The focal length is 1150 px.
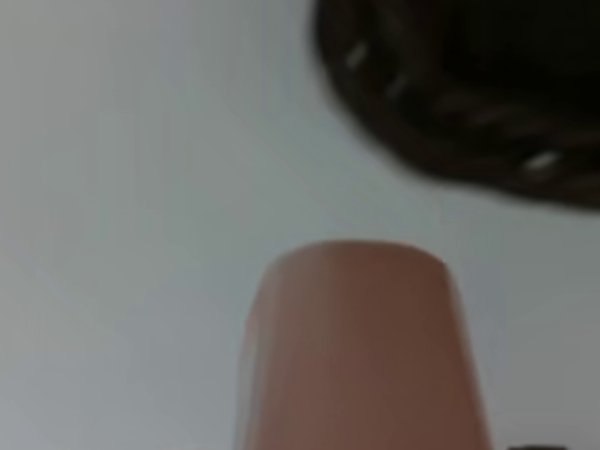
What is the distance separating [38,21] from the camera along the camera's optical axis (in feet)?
1.026

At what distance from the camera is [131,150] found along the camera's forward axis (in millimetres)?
312

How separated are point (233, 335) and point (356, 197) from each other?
5.0cm

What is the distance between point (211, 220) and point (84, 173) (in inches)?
1.44

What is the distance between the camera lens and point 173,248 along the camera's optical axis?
0.312 meters

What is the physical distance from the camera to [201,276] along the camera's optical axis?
0.312m

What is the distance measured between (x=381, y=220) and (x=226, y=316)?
50 mm

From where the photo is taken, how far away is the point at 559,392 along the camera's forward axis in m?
0.313

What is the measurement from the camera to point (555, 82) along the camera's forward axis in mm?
309

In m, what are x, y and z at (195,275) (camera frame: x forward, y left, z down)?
(0.312, 0.028, 0.014)

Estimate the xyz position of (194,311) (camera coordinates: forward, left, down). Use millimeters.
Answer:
(312, 29, 23)

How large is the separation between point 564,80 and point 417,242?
0.194ft

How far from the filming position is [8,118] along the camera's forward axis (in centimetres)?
31.2

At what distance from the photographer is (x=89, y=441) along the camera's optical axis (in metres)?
0.310

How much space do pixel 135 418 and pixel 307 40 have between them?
0.369 ft

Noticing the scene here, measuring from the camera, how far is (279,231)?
31.3 cm

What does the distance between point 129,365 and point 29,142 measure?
2.60 inches

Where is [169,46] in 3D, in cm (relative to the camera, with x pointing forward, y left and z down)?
(31.3, 3.6, -4.9)
